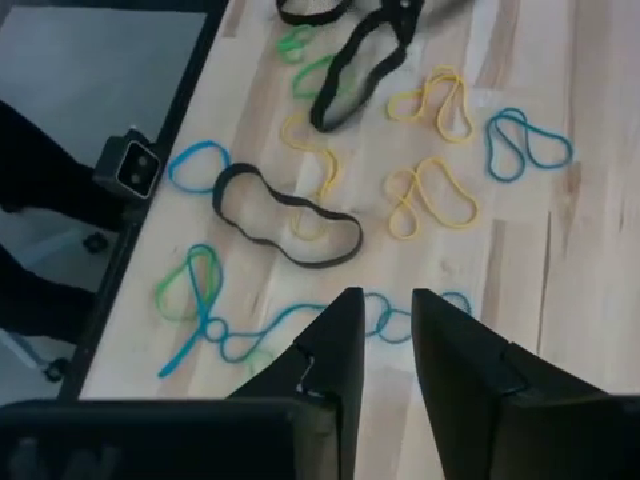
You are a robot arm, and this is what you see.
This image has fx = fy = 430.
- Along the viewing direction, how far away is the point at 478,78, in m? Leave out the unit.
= 0.399
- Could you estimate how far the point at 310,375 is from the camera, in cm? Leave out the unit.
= 6.5
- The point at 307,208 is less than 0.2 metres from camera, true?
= Nope.
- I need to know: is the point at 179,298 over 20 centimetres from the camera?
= Yep.
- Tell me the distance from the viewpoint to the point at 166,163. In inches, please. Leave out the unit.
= 17.3
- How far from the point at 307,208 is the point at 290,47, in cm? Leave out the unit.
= 18.8
